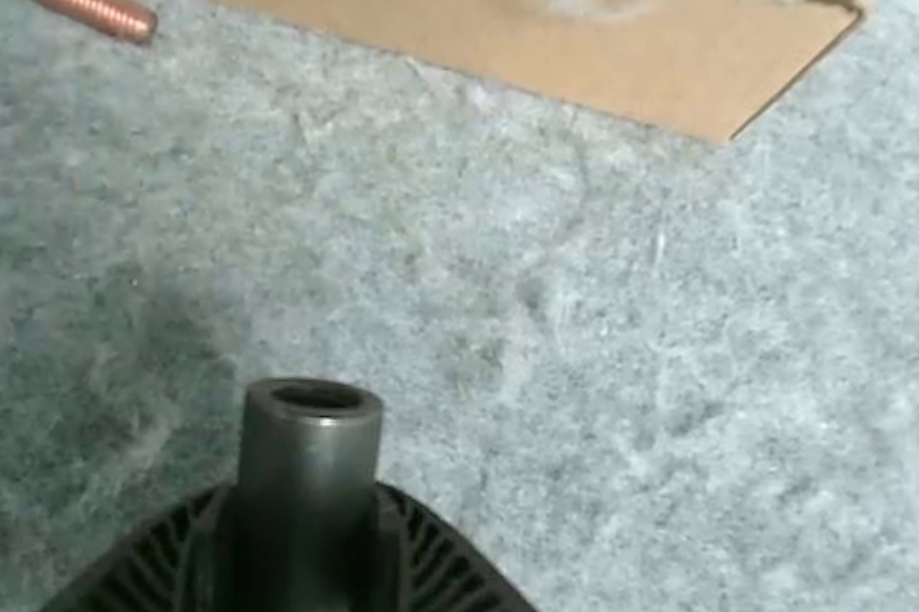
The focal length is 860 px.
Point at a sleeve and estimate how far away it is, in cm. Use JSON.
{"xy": [309, 437], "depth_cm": 11.0}
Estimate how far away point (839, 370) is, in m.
0.21
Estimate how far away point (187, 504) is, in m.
0.12
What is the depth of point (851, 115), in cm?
23.7
